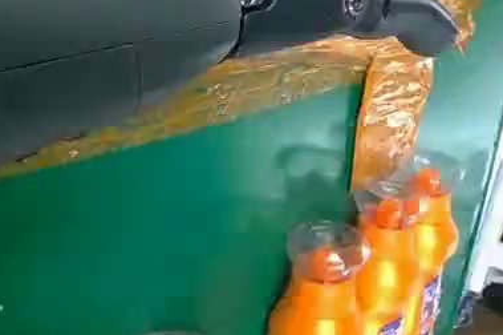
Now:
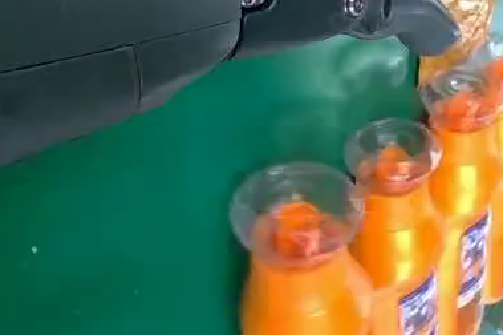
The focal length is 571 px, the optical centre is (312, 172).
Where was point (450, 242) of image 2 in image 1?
out of view
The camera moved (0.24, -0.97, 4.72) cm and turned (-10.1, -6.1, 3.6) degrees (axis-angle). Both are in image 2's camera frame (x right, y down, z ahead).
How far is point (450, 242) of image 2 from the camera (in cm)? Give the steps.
In image 1: out of view, so can't triangulate
Estimated depth ≈ 48.1 cm
